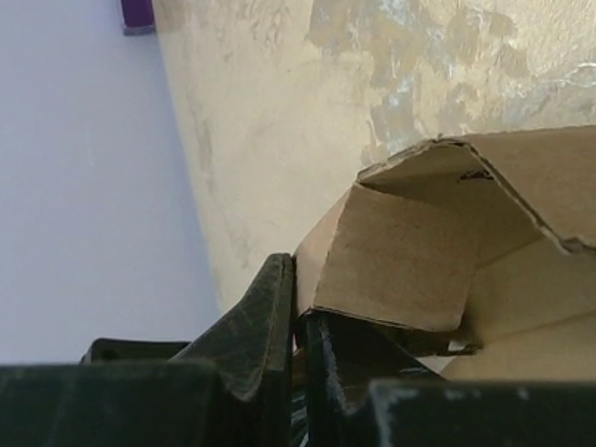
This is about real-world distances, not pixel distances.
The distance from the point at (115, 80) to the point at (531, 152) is 77.7 cm.
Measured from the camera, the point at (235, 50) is 44.5 cm away.
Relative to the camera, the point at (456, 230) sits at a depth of 11.9 cm.
